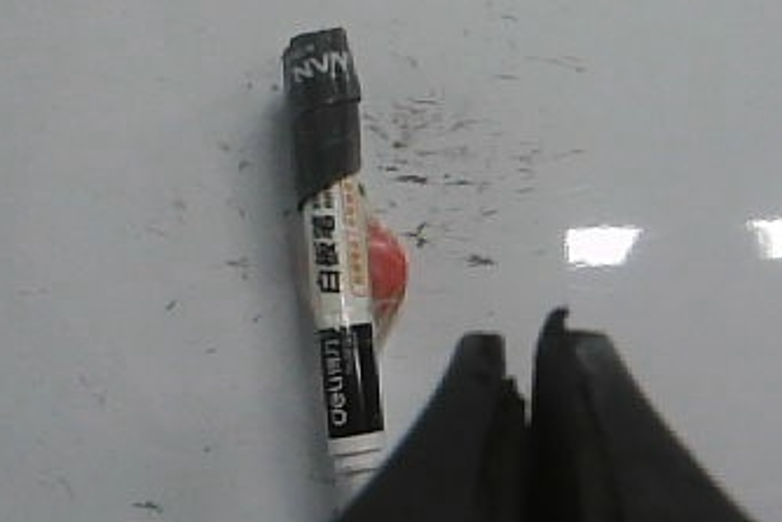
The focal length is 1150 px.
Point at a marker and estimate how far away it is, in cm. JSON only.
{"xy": [321, 87], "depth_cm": 30.6}
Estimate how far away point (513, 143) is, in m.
0.335
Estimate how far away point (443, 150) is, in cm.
33.4
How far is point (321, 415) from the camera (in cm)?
32.1
